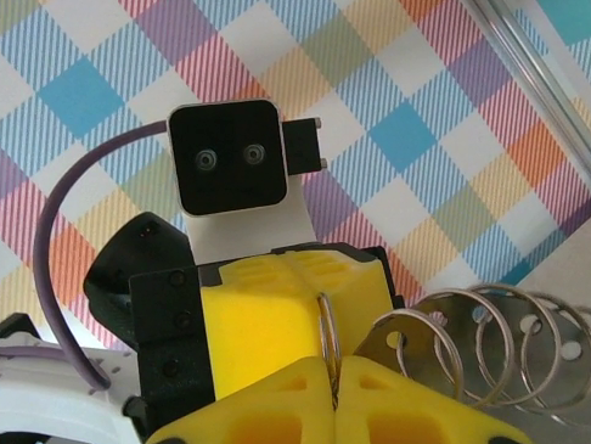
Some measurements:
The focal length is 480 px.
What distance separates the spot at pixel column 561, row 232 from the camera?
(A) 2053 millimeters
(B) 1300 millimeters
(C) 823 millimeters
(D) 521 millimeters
C

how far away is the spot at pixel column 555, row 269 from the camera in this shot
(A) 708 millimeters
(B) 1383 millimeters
A

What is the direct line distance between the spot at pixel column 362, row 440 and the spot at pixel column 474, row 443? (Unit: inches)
0.6 inches

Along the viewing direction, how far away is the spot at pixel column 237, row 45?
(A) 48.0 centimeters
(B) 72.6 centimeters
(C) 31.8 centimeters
B

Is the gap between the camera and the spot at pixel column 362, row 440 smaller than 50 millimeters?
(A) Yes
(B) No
B

